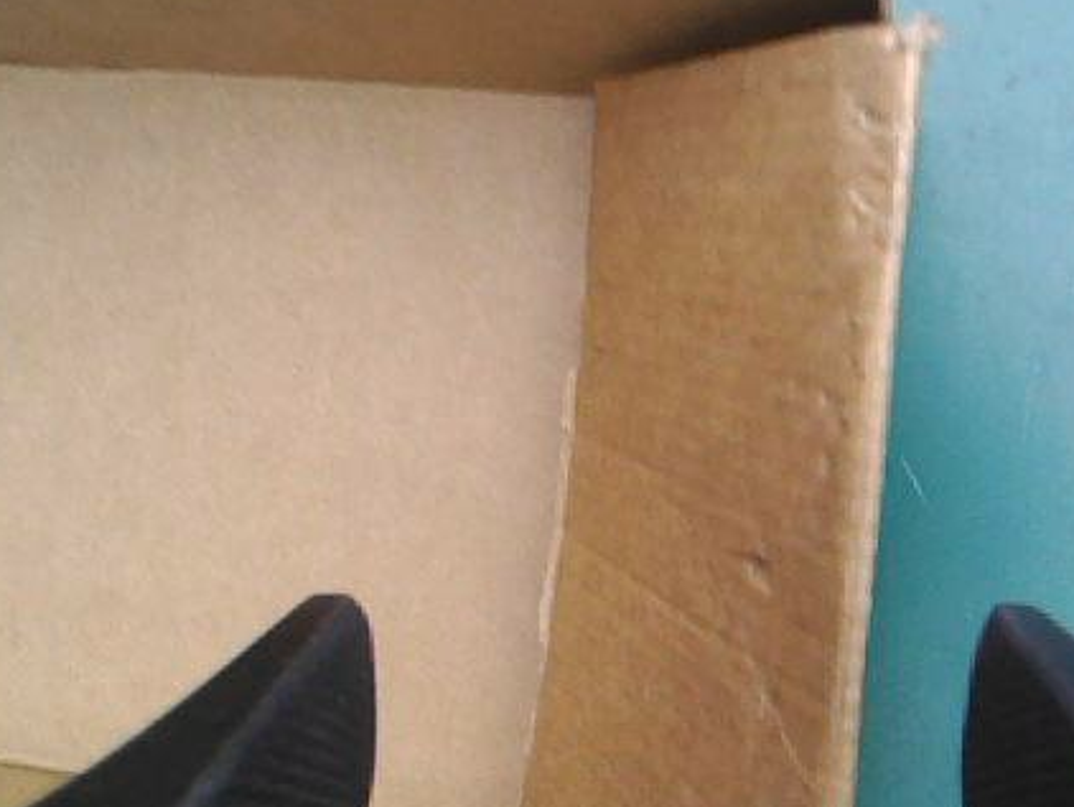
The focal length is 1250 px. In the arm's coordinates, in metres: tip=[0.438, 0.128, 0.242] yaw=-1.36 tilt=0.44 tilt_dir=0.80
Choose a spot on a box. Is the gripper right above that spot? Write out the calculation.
Box: pixel (431, 271)
Spot straight below the gripper: (841, 505)
Offset right in the picture: about -0.095 m
Offset up in the picture: about 0.051 m
Picture right, in the arm's axes = (cos(yaw), sin(yaw)) = (cos(-1.36), sin(-1.36)) = (0.209, -0.978)
Picture up, in the arm's axes = (-sin(yaw), cos(yaw)) = (0.978, 0.209)
Move = offset right * picture right + offset up * picture up = -0.095 * (0.209, -0.978) + 0.051 * (0.978, 0.209) = (0.030, 0.104) m
Goal = tip + move = (0.438, 0.128) + (0.030, 0.104) = (0.468, 0.232) m
Length of the move = sqrt(0.030^2 + 0.104^2) = 0.108 m
Lined up (within 0.02 m)? 0.108 >= 0.02, so no
